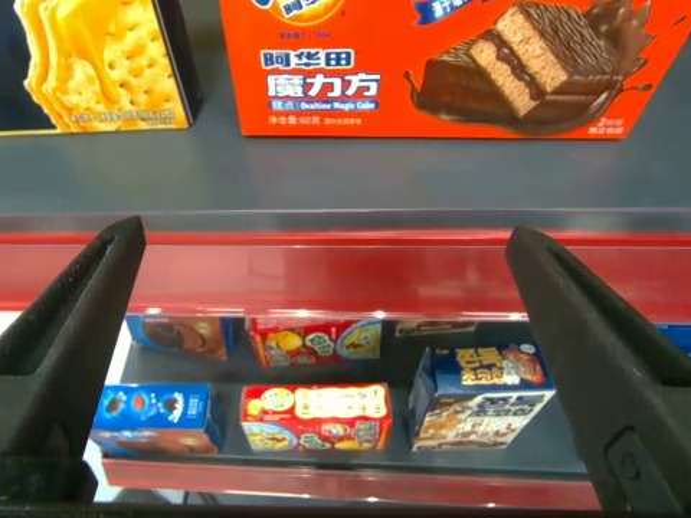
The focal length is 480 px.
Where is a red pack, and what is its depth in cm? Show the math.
Location: (314, 417)
Endpoints: (241, 417), (390, 417)
Apparent size = 390 − 241 = 149 px
Physical size ≈ 14.8 cm
Depth = focal length × physical size ÷ apparent size = 480 × 14.8 ÷ 149 = 47.7 cm
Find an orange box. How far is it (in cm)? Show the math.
Location: (475, 69)
Endpoints: (232, 69), (665, 69)
Apparent size = 665 − 232 = 433 px
Physical size ≈ 18.3 cm
Depth = focal length × physical size ÷ apparent size = 480 × 18.3 ÷ 433 = 20.3 cm
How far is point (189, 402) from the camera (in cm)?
47.0
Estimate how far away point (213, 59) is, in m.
0.269
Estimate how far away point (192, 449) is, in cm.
49.5
